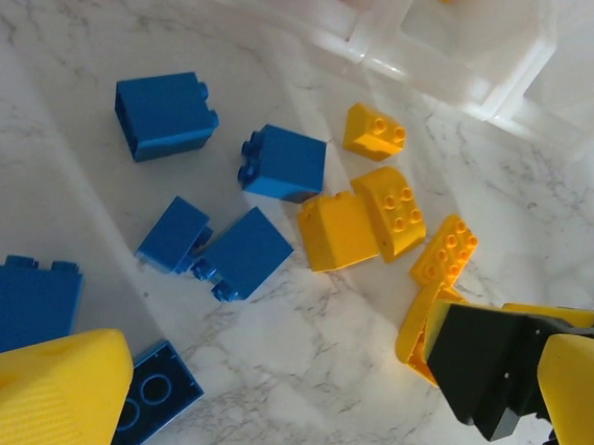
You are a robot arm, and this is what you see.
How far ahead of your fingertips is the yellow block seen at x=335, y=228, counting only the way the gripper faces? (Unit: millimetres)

137 mm

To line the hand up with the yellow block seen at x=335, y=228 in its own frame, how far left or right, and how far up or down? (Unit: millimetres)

left 1 mm / down 45 mm

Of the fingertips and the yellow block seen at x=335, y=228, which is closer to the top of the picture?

the yellow block seen at x=335, y=228

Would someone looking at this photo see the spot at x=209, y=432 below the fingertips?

yes

